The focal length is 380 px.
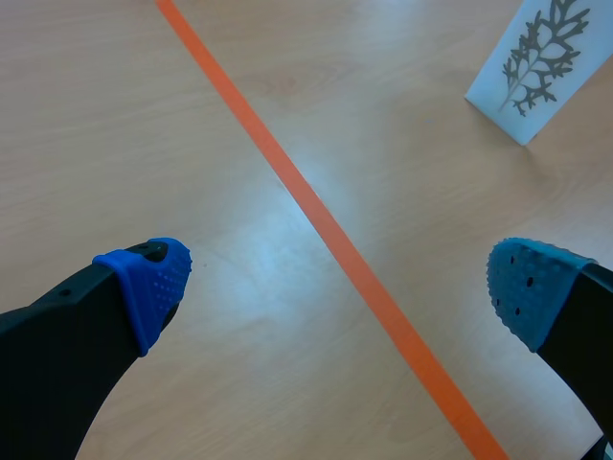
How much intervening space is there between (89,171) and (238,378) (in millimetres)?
203

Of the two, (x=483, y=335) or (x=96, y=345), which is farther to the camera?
(x=483, y=335)

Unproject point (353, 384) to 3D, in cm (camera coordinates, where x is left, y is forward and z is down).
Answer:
(-2.9, 24.5, 9.6)

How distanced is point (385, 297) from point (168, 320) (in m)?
0.20

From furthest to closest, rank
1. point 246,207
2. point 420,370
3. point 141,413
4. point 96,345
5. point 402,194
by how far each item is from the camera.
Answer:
point 402,194 > point 246,207 > point 420,370 > point 141,413 > point 96,345

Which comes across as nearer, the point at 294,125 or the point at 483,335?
the point at 483,335

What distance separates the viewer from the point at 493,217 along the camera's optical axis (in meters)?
0.33

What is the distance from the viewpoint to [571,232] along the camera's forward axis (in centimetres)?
33.2

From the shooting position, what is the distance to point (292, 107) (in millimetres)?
363

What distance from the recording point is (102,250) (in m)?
0.27

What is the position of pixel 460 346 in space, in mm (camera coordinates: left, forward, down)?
(-107, 267, 78)

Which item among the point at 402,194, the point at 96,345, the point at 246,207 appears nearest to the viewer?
the point at 96,345

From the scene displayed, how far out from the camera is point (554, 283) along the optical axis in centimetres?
8.6

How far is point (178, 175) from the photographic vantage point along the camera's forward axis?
30.8cm

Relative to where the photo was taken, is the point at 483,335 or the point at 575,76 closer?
the point at 483,335

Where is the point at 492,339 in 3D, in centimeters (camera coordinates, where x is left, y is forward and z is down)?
(-13.3, 27.3, 7.5)

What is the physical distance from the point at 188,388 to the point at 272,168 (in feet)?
0.60

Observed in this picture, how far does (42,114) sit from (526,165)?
1.462 feet

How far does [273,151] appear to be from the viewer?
0.33m

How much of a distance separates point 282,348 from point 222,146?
181 millimetres

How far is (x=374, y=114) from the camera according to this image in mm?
373

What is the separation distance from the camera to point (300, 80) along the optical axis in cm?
38.4

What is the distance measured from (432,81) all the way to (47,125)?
1.237ft
